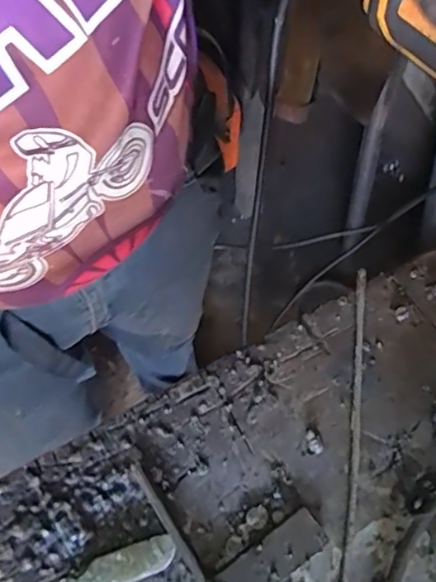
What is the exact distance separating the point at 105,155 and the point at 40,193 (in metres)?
0.033

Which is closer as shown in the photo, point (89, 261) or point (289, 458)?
point (289, 458)

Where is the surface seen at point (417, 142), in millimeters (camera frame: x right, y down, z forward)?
(504, -375, 1390)

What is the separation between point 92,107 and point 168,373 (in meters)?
0.779

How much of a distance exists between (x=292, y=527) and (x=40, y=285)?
18.4 centimetres

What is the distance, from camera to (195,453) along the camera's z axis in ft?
0.732

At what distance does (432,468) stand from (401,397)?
0.101 feet

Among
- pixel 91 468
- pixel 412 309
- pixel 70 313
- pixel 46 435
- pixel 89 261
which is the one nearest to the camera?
pixel 91 468

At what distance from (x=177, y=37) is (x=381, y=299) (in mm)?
164

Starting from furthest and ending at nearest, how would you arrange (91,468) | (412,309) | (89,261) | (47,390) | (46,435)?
(46,435) > (47,390) > (89,261) > (412,309) > (91,468)

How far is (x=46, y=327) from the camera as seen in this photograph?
465 mm

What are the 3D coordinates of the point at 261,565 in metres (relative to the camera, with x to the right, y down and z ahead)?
(0.016, 0.101, 0.202)

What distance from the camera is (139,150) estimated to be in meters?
0.270

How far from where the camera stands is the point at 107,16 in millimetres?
227

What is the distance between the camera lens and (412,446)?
22.9cm

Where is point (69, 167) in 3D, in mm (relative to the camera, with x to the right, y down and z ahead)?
(-65, -54, 240)

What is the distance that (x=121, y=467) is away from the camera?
0.219 metres

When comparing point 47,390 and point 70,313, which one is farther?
point 47,390

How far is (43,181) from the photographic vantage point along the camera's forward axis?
23.9cm

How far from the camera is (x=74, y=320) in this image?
1.564 ft

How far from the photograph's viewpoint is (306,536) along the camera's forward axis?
0.207 metres

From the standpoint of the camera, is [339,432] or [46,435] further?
[46,435]

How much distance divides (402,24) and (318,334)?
17.8 centimetres
